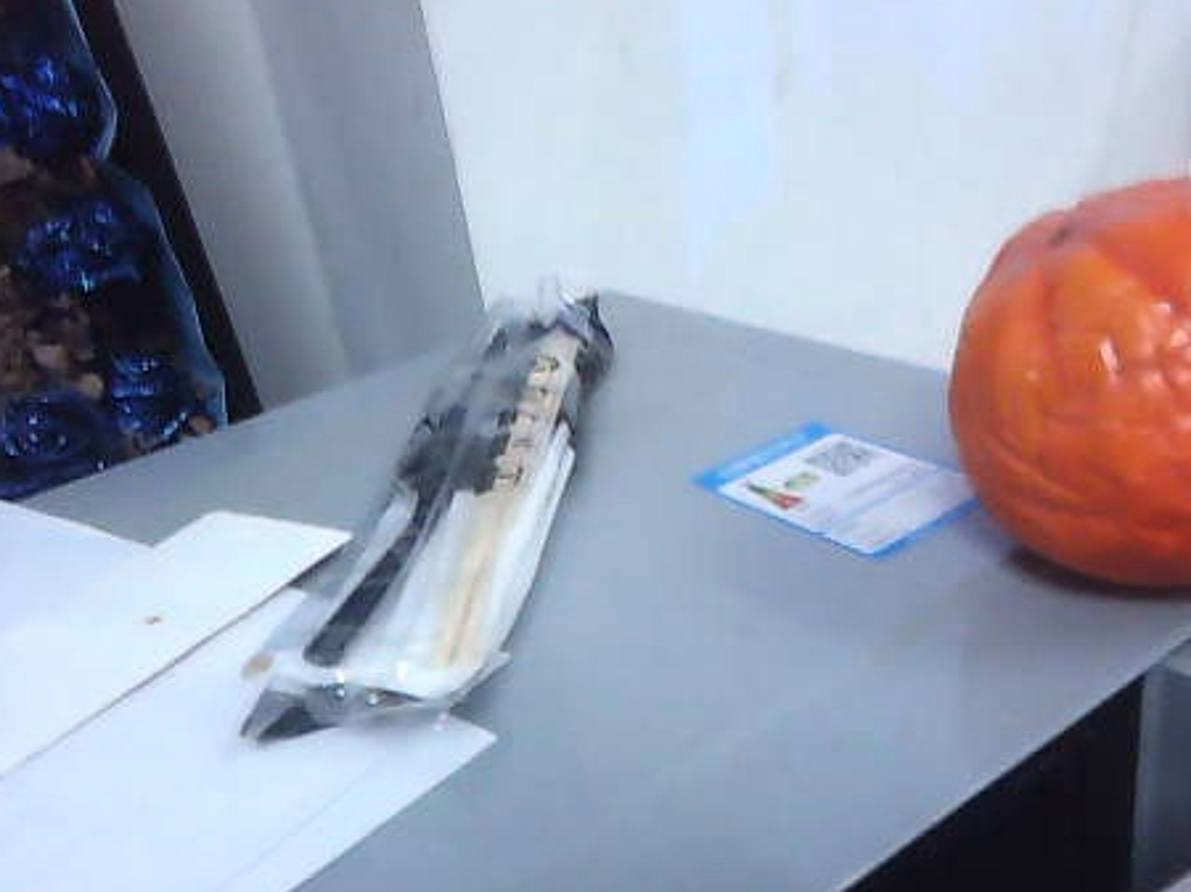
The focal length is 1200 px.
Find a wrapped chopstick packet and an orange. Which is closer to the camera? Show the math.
Wrapped chopstick packet: at (443, 525), depth ≈ 28.4 cm
Orange: at (1173, 382), depth ≈ 19.8 cm
Comparison: 19.8 < 28.4
Answer: orange
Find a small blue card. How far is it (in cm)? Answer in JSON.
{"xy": [835, 488], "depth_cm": 29.4}
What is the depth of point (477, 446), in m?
0.315
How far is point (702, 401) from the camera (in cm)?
35.7
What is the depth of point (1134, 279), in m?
0.202
